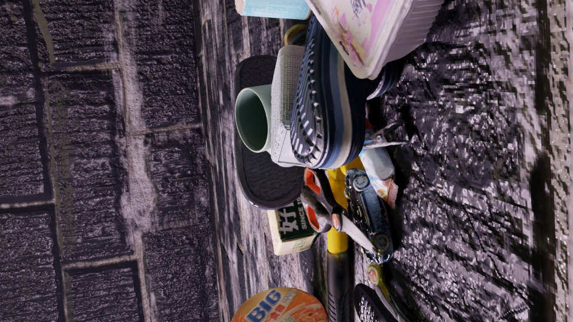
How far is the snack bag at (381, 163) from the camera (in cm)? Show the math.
Edges: (366, 119), (393, 208)
Actual size across the line of sight ≈ 9.7 cm
Size in the image = √((393 - 366)² + (208 - 119)²) = 93 px
Focal length ≈ 550 px
Distance = focal length · actual size / size in the image = 550 · 9.7 / 93 = 57.4 cm
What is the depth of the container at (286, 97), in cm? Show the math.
Edges: (286, 44), (285, 167)
Actual size across the line of sight ≈ 13.9 cm
Size in the image = √((286 - 285)² + (167 - 44)²) = 123 px
Distance = focal length · actual size / size in the image = 550 · 13.9 / 123 = 62.2 cm
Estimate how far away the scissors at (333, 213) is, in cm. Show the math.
Edges: (308, 168), (366, 251)
Actual size across the line of sight ≈ 11.6 cm
Size in the image = √((366 - 308)² + (251 - 168)²) = 101 px
Distance = focal length · actual size / size in the image = 550 · 11.6 / 101 = 63.2 cm
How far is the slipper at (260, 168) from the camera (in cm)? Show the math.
Edges: (242, 60), (279, 208)
Actual size across the line of sight ≈ 22.8 cm
Size in the image = √((279 - 242)² + (208 - 60)²) = 153 px
Distance = focal length · actual size / size in the image = 550 · 22.8 / 153 = 82.0 cm
